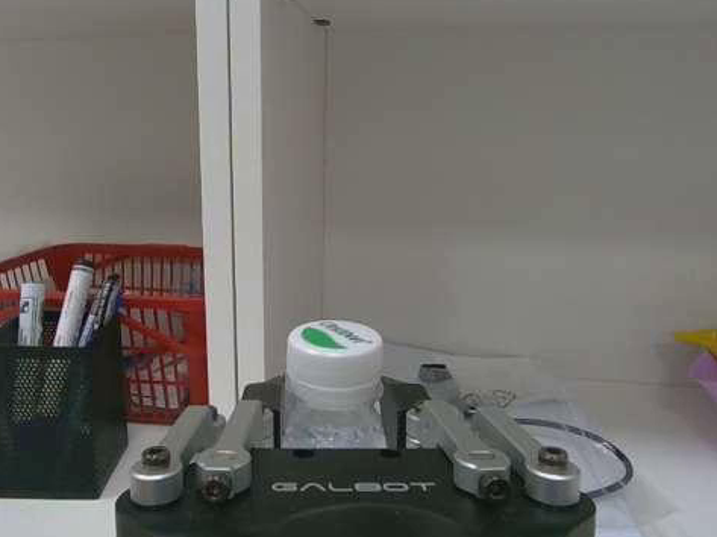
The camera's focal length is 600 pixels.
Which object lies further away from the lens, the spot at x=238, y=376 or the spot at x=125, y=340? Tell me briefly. Farther: the spot at x=125, y=340
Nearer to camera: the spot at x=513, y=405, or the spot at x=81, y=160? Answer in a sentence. Pretty sure it's the spot at x=513, y=405.
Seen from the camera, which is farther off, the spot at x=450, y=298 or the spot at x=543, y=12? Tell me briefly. Farther: the spot at x=450, y=298
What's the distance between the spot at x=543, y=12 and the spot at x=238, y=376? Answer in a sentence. The distance is about 34.3 cm.
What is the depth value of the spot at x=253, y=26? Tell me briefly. Close to 32.4 cm.
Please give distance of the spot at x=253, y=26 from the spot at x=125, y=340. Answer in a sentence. It's about 26.0 cm.
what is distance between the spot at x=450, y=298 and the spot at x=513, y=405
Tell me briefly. Roughly 14.3 cm in a straight line.
